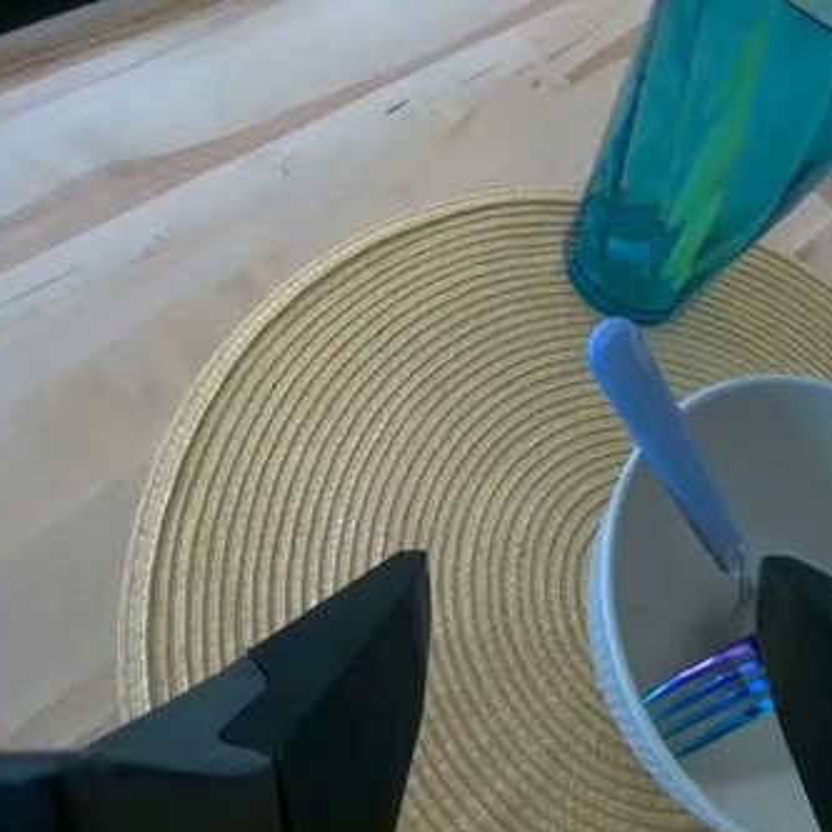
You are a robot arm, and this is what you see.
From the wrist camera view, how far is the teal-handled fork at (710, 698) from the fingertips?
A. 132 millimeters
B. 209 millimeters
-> B.
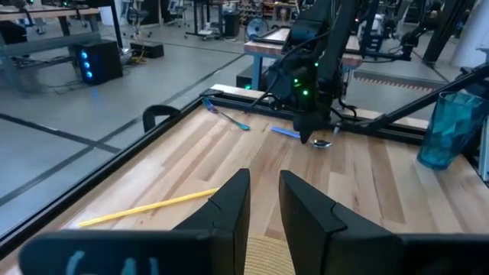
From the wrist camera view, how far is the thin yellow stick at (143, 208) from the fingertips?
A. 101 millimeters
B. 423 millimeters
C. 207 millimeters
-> B.
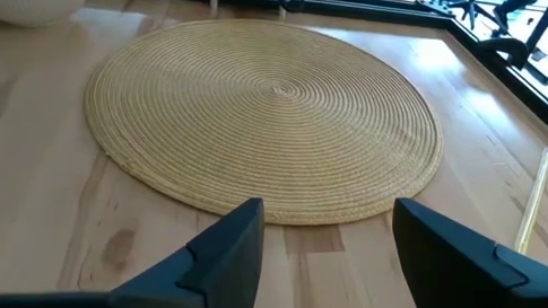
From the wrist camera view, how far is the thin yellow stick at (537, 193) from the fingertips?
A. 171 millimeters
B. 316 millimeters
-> B.
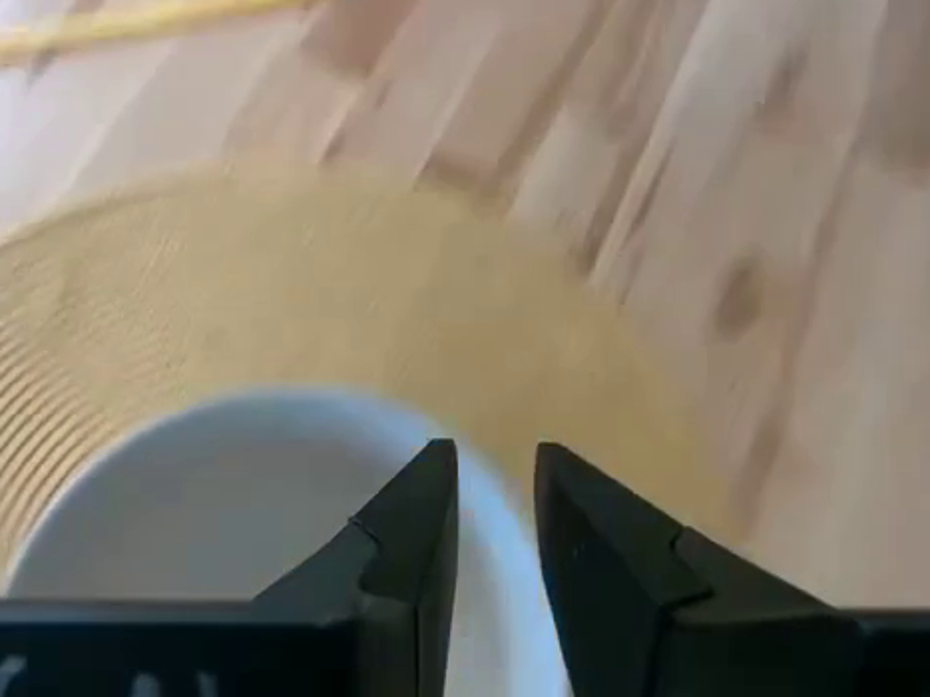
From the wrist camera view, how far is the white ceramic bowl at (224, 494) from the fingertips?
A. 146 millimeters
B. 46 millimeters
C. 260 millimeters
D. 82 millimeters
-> A.
